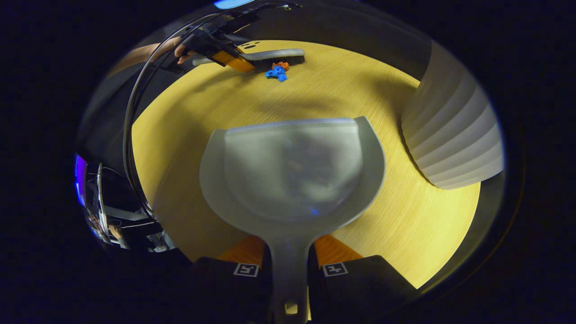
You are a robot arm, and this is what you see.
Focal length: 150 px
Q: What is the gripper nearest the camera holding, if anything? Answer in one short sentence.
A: It is holding a dustpan by its handle.
Q: What distance separates pixel column 285, row 235 from the camera in mm? Leave out the unit.
A: 112
Q: Report the depth value at pixel column 273, row 177. In mm, please. Leave out the unit.
A: 166
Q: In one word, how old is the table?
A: Unknown
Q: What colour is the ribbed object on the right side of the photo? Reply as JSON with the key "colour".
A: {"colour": "white"}
Q: what is distance of the dustpan seen at column 292, row 171 to the camera
In mm, please. Leave out the unit.
A: 165
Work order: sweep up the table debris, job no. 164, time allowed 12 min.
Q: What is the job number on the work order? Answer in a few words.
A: Job no. 164
